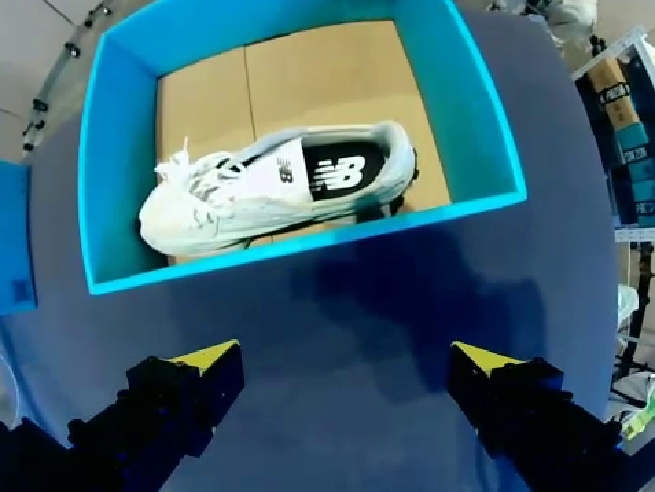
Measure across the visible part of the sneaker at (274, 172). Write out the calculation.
Actual size ≈ 8.0 cm
Edge pixels: (270, 135), (282, 231)
Size in pixels = √((282 − 270)² + (231 − 135)²) = 97 px
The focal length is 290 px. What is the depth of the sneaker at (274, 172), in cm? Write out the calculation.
Depth = focal length × actual size / size in pixels = 290 × 8.0 / 97 = 23.9 cm
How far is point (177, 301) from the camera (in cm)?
31.6
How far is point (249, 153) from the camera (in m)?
0.223
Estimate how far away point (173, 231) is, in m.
0.246
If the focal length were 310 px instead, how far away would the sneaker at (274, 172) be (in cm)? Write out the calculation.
Depth = focal length × actual size / size in pixels = 310 × 8.0 / 97 = 25.6 cm
